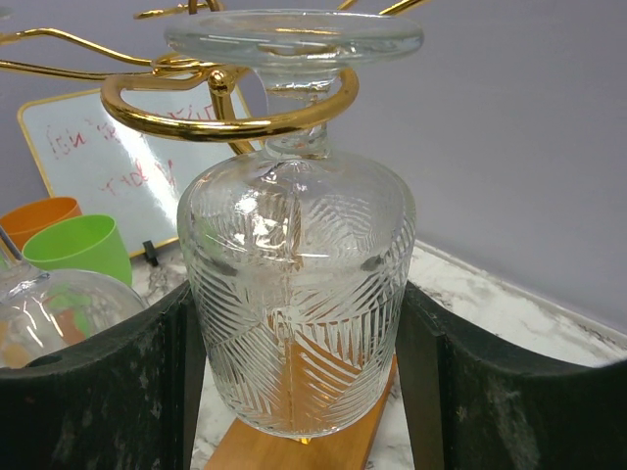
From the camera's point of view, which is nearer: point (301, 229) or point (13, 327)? point (301, 229)
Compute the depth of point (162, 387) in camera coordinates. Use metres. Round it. 0.09
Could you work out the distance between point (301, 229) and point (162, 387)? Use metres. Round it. 0.05
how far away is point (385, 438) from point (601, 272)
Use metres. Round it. 0.30
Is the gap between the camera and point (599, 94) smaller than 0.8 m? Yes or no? Yes
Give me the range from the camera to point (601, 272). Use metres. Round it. 0.42
